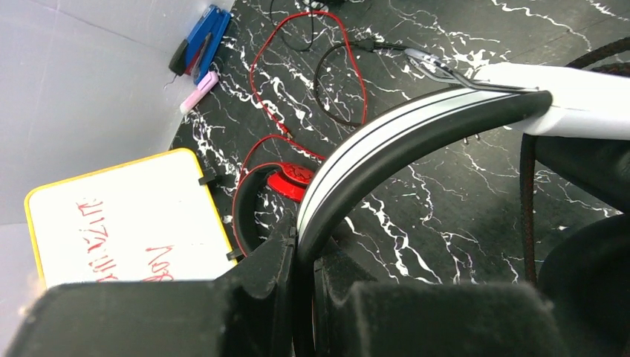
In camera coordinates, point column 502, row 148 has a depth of 35 centimeters.
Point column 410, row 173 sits 41 centimeters from the camera.
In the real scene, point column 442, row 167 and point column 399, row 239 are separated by 11 centimeters, point to point.
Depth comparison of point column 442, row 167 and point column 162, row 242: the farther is point column 162, row 242.
